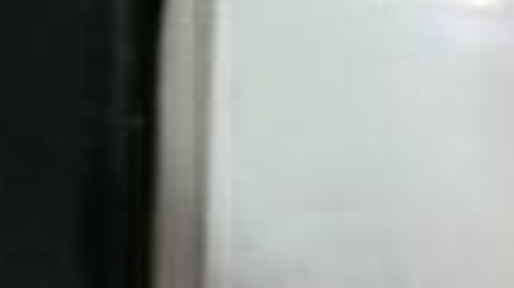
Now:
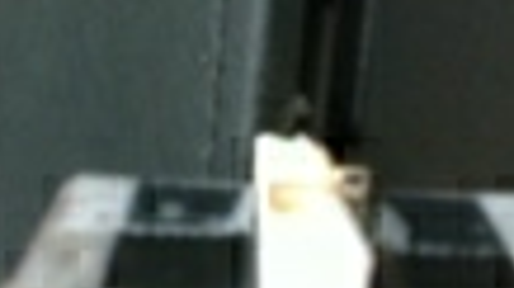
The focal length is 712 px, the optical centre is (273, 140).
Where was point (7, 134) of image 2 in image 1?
out of view
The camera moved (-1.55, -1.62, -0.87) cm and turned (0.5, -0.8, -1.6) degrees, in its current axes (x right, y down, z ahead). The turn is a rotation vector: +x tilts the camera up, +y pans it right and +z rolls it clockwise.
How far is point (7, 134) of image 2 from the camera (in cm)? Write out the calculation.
Same point in image 1: out of view, so can't triangulate
Depth by eye ≈ 22.3 cm
